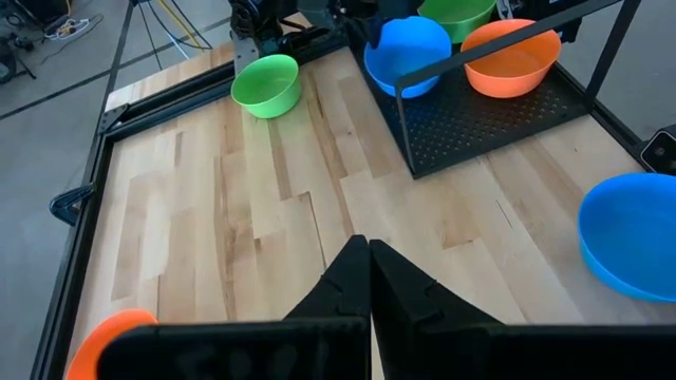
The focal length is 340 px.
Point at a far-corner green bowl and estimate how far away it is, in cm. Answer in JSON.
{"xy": [266, 86], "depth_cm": 61.5}
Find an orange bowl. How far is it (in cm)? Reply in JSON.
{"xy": [501, 78], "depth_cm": 42.9}
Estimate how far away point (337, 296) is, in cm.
6.7
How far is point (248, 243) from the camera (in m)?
0.46
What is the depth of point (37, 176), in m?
2.32
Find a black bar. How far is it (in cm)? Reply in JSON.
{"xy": [623, 21], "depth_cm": 32.0}
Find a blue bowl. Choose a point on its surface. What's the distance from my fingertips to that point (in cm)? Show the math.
Where the fingertips would meet: at (372, 253), depth ≈ 11.0 cm
Blue bowl: at (627, 209), depth ≈ 33.6 cm
Ahead = object depth - fingertip depth = 33.6 - 11.0 = 22.6 cm
Right of the fingertips ≈ 27.5 cm
Down from the fingertips ≈ -0.3 cm
Total distance = √(ahead² + right² + down²) = √(22.6² + 27.5² + (-0.3)²) = 35.6 cm
